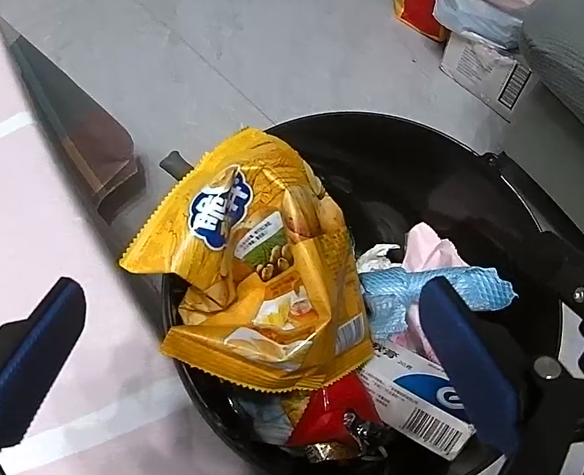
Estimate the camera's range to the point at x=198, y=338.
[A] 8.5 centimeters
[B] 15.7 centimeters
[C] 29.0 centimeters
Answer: [B] 15.7 centimeters
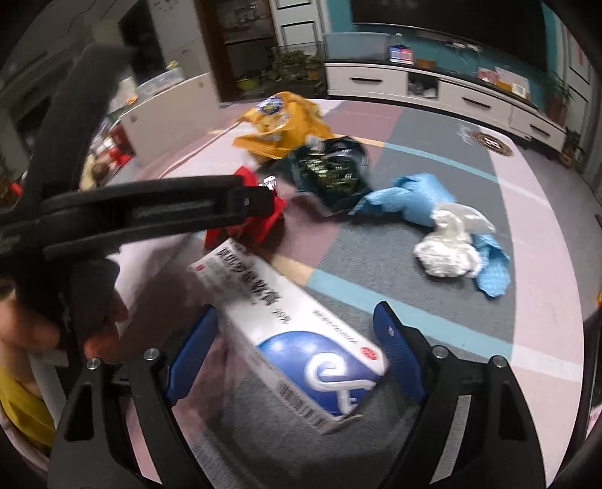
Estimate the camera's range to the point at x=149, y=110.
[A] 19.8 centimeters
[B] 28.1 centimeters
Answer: [B] 28.1 centimeters
